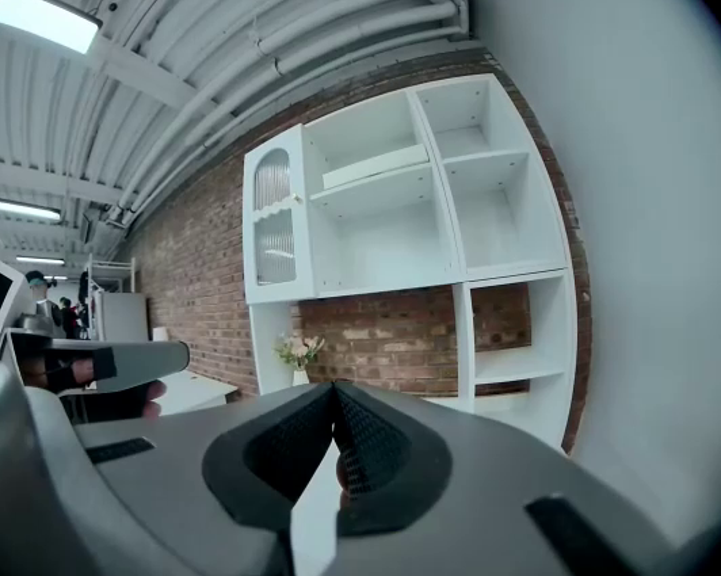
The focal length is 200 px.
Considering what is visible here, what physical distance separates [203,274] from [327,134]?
51.12 inches

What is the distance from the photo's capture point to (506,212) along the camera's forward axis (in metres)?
0.651

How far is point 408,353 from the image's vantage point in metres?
0.817

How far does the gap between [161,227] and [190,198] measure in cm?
67.7

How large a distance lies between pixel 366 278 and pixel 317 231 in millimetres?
269

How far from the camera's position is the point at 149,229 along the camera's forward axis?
1717 millimetres

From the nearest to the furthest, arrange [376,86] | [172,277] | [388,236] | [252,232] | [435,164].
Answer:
[435,164] → [252,232] → [388,236] → [376,86] → [172,277]

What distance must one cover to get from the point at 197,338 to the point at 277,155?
1484mm

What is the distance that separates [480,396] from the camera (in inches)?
28.10

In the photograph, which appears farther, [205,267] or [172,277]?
[172,277]

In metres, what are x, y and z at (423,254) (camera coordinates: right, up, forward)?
(0.232, 0.122, 0.734)

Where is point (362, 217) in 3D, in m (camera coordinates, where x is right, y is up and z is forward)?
(0.011, 0.285, 0.801)

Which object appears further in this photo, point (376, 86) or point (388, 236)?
point (376, 86)

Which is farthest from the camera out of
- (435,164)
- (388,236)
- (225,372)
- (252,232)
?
(225,372)

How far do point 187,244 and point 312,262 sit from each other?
5.063 ft

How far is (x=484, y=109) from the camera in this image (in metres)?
0.566

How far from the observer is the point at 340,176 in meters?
0.573

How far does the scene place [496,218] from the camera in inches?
26.15

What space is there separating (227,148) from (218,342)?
1.540 meters

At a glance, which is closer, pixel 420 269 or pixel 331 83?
pixel 420 269

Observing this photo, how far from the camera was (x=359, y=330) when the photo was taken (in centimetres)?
88.0

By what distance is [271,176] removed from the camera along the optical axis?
0.651 m

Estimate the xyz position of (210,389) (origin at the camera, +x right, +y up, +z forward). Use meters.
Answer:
(-0.949, -0.685, 1.059)
